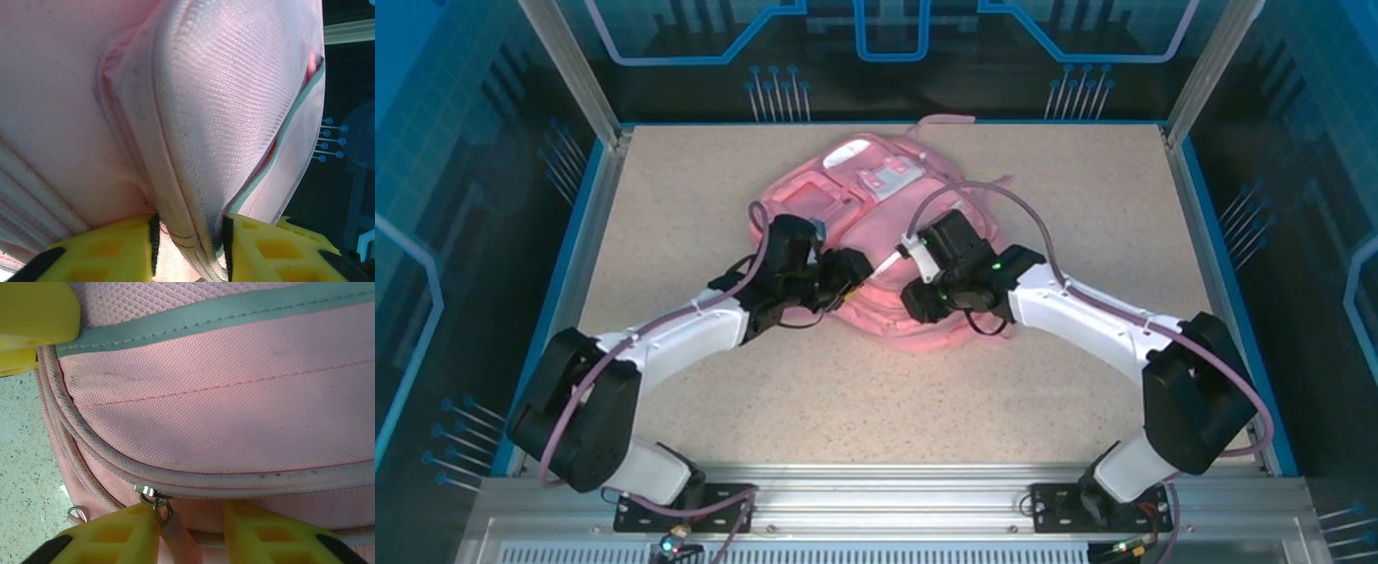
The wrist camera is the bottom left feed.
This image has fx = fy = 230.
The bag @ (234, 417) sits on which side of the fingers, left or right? Right
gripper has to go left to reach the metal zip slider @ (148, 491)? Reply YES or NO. YES
